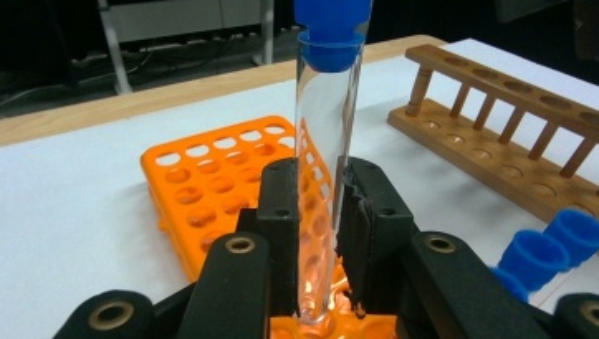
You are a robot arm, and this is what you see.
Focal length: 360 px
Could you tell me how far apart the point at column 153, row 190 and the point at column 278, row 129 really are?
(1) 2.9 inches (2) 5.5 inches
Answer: 2
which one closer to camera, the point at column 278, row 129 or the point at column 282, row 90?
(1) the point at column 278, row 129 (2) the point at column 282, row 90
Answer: 1
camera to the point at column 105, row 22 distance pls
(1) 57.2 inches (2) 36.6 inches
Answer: 1
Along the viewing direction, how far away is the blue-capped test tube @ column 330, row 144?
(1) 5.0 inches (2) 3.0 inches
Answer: 2
